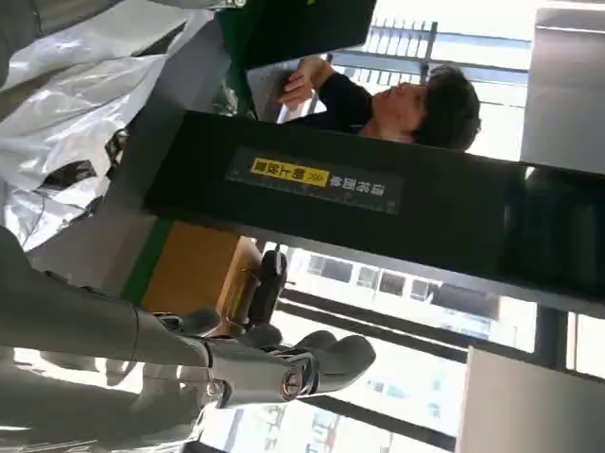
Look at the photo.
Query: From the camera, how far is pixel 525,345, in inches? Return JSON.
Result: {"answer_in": 115.6}
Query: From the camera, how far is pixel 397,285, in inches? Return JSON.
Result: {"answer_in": 128.6}
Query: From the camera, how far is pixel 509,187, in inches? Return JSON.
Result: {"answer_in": 18.2}
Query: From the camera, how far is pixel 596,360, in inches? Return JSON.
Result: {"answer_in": 107.6}
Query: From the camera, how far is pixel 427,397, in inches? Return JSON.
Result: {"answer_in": 114.7}
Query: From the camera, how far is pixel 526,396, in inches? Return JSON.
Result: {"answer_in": 99.5}
